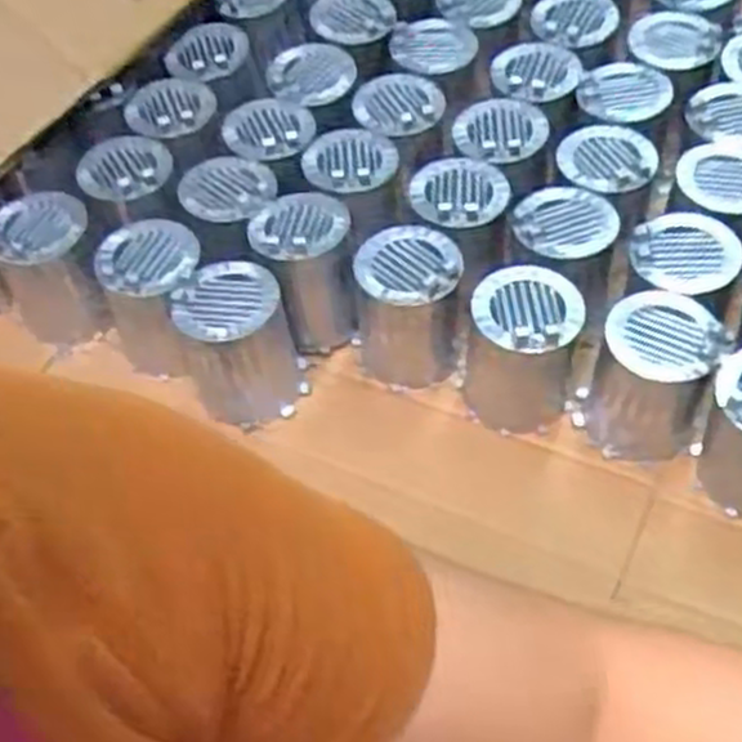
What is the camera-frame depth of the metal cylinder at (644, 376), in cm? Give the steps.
Edge pixels: (678, 294), (623, 460)
Real size across the view: about 14.1 cm
Size in the image = sqrt((678 - 623)^2 + (460 - 294)^2) = 175 px
Focal length: about 1010 px
Depth = focal length * real size / size in the image = 1010 * 14.1 / 175 = 81.4 cm
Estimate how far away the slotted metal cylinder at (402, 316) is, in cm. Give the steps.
Edge pixels: (408, 224), (408, 388)
Real size across the view: about 14.2 cm
Size in the image = 388 - 224 = 164 px
Depth = focal length * real size / size in the image = 1010 * 14.2 / 164 = 87.5 cm
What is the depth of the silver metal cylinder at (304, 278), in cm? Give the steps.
Edge pixels: (280, 196), (347, 344)
Real size across the view: about 14.5 cm
Size in the image = sqrt((347 - 280)^2 + (344 - 196)^2) = 162 px
Depth = focal length * real size / size in the image = 1010 * 14.5 / 162 = 90.4 cm
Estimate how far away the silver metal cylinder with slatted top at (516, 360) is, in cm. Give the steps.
Edge pixels: (523, 265), (523, 434)
Real size across the view: about 14.1 cm
Size in the image = 434 - 265 = 169 px
Depth = focal length * real size / size in the image = 1010 * 14.1 / 169 = 84.3 cm
